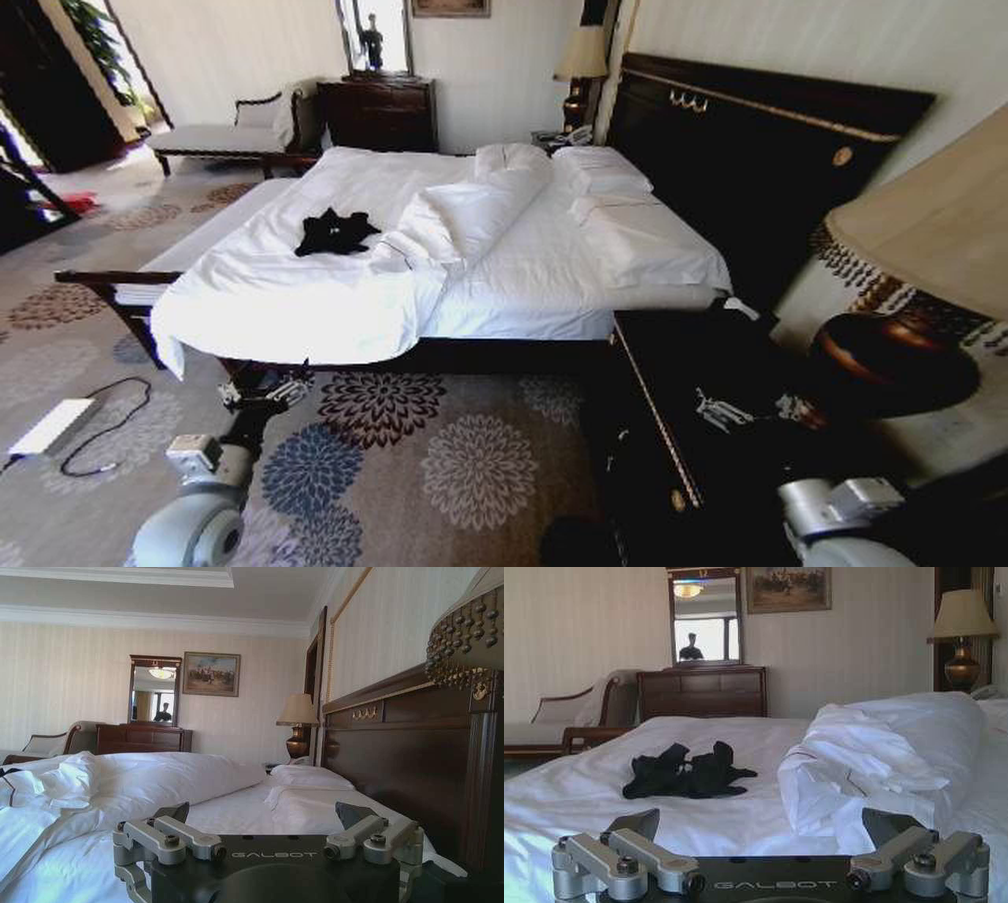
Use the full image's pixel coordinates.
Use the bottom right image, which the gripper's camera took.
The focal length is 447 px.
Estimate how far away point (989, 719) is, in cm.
200.8
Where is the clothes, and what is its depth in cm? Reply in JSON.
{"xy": [687, 773], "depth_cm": 110.5}
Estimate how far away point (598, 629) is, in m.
4.334
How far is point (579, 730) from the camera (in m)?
2.504
